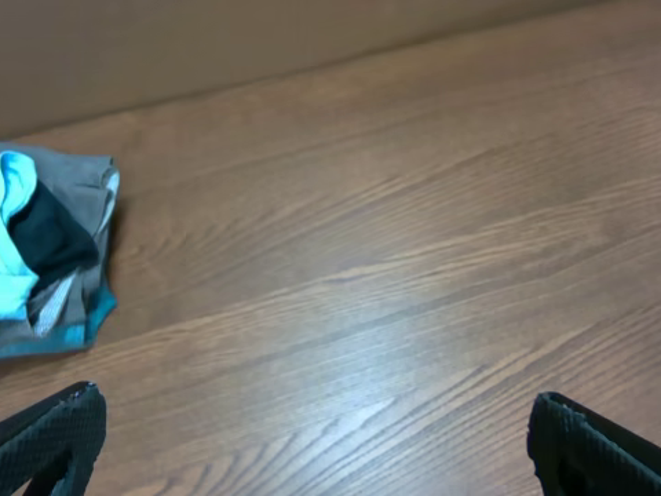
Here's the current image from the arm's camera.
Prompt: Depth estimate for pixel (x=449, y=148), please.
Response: About 0.673 meters

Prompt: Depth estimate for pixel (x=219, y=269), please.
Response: About 0.564 meters

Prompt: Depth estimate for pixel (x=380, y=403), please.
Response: About 0.491 meters

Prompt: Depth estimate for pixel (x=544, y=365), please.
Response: About 0.517 meters

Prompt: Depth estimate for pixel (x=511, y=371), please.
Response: About 0.513 meters

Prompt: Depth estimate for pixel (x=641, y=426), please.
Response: About 0.487 meters

